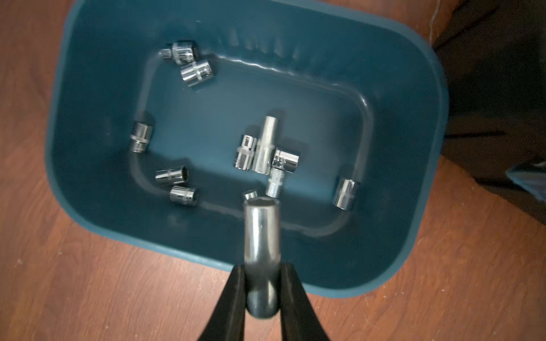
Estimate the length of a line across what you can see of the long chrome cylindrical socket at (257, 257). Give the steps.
Real size: about 1.6 cm
Edge pixels: (244, 257), (280, 257)
Size in pixels = 280 - 244 = 36 px
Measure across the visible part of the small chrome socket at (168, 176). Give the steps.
Real size: about 3.0 cm
Edge pixels: (155, 178), (188, 174)
Size in pixels = sqrt((188 - 155)^2 + (178 - 174)^2) = 33 px
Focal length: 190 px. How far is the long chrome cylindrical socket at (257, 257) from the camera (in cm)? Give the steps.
Distance = focal length * real size / size in pixels = 190 * 1.6 / 36 = 8.4 cm
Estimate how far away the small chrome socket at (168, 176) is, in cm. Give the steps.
Distance = focal length * real size / size in pixels = 190 * 3.0 / 33 = 17.3 cm
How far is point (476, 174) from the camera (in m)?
0.165
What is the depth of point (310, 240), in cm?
18.0
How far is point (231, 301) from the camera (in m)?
0.069
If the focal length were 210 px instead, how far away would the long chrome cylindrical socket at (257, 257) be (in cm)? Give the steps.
Distance = focal length * real size / size in pixels = 210 * 1.6 / 36 = 9.3 cm
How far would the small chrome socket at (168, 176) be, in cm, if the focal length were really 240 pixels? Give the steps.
Distance = focal length * real size / size in pixels = 240 * 3.0 / 33 = 21.8 cm
